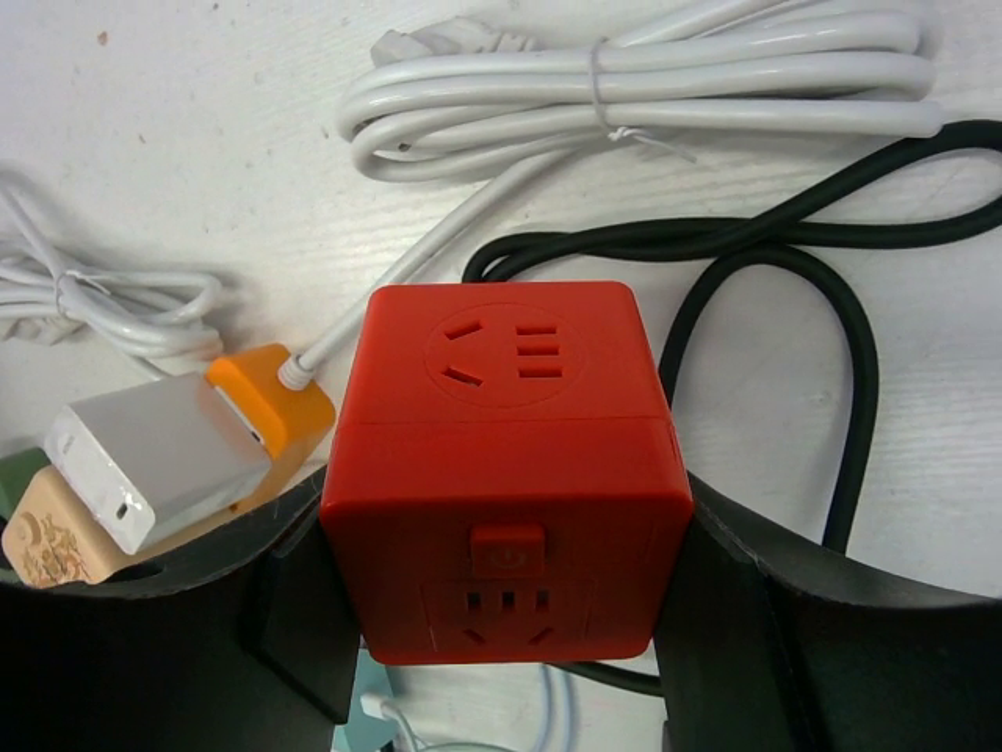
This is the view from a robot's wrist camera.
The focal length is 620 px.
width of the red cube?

Around 0.057 m

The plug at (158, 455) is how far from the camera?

Around 0.222 m

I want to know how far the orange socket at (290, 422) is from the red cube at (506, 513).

Around 0.183 m

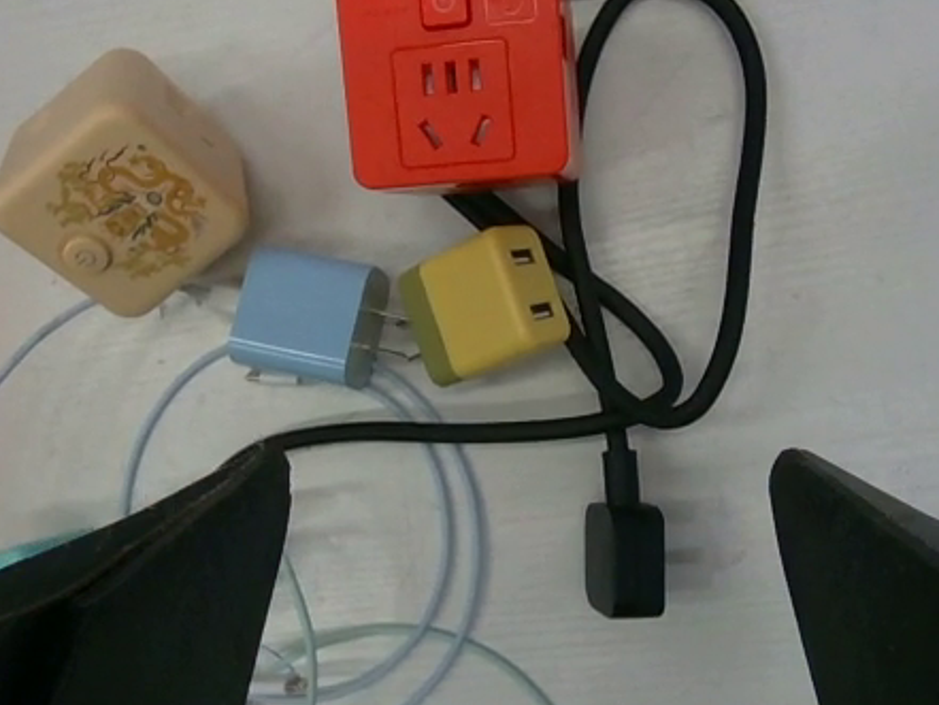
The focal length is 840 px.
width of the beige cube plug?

Around 0.069 m

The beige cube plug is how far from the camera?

Around 0.245 m

